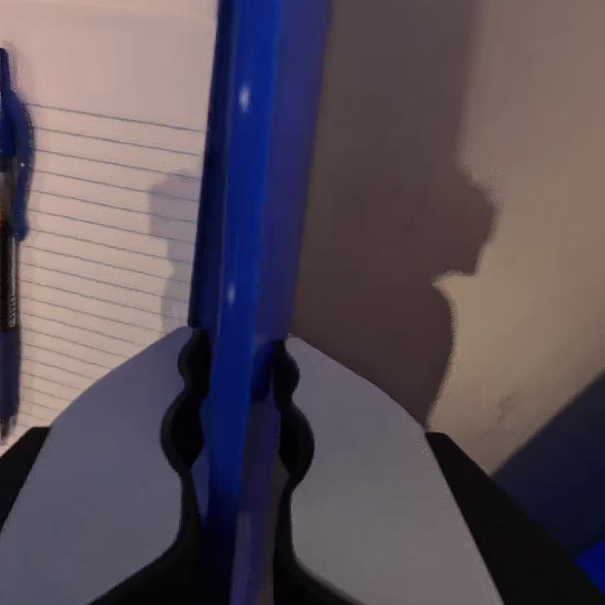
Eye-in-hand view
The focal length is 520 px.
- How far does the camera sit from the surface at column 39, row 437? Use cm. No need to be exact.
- The camera is 8 cm from the surface at column 39, row 437.
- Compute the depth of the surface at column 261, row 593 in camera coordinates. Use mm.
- I'd estimate 208 mm.
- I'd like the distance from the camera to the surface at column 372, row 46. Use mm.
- It's roughly 153 mm from the lens.
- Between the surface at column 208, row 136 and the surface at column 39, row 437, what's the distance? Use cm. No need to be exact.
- It comes to 11 cm.
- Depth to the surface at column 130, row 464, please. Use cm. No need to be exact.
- Looks like 8 cm.
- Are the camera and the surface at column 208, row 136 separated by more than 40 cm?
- No.
